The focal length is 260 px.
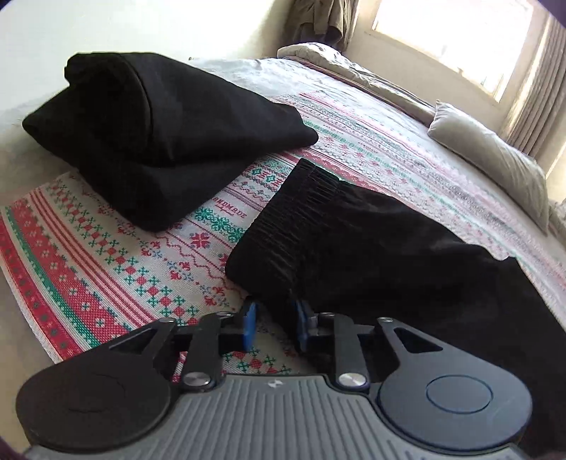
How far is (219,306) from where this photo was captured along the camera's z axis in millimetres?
164

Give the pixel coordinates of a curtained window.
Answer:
(456, 39)

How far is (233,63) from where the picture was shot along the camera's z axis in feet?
2.026

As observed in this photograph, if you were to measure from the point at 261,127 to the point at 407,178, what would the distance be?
0.269m

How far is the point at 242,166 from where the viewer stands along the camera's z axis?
0.264 meters

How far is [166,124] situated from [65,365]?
187mm

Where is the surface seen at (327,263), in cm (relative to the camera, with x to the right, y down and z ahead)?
(3.4, 1.4, 17.0)

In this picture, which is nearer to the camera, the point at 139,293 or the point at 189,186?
the point at 139,293

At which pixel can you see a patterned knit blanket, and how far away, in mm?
(117, 255), 168 mm

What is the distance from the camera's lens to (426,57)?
1.594 meters

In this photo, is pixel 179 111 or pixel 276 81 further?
pixel 276 81

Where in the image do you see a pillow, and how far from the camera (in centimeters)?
(492, 159), 66.0 centimeters

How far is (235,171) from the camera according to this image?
10.07 inches

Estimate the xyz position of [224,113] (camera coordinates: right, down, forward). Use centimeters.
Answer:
(-5.0, -12.9, 24.1)

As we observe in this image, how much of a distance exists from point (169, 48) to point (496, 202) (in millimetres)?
1521

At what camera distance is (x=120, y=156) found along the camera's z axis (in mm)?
184

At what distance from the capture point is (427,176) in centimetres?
43.4

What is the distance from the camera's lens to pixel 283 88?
55.4 centimetres

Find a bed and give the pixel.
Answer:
[389,117]

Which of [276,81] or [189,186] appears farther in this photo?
[276,81]

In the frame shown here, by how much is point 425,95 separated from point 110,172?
8.198 feet
